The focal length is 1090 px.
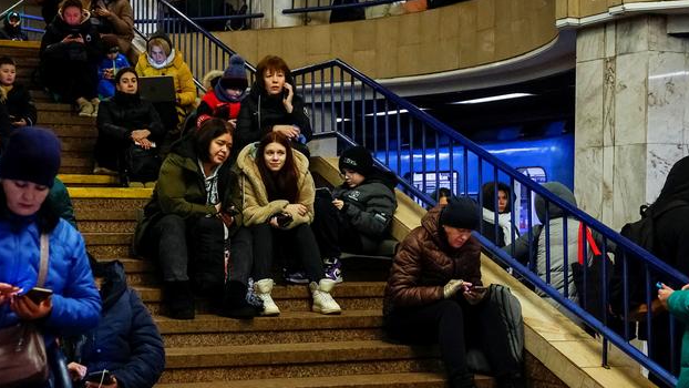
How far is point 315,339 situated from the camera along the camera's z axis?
6.32 metres

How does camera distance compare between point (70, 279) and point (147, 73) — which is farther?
point (147, 73)

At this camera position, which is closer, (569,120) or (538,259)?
(538,259)

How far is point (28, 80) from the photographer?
10286 millimetres

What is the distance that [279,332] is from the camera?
6.23 meters

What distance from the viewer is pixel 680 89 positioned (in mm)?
8755

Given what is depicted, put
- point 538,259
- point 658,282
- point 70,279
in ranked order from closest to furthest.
point 70,279 < point 658,282 < point 538,259

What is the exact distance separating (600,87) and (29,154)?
6.46 meters

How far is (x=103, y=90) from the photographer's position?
10037mm

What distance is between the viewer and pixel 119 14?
36.6ft

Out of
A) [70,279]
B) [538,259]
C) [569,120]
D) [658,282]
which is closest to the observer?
[70,279]

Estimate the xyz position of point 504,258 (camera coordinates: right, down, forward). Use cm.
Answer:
(97, 39, 662)

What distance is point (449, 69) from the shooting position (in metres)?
12.0

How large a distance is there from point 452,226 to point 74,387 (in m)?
2.33

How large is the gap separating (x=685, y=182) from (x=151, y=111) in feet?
14.0

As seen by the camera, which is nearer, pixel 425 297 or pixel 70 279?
pixel 70 279

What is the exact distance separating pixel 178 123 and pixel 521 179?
3588mm

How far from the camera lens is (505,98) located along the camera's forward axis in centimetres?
1335

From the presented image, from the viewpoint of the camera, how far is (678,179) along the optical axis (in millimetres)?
5606

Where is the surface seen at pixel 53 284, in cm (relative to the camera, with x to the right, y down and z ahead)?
(-97, 30, 358)

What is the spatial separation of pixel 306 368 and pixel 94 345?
1634 mm

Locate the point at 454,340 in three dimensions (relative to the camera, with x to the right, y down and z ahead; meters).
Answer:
(0.59, 0.79, 5.82)

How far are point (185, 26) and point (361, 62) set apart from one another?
7.66 feet
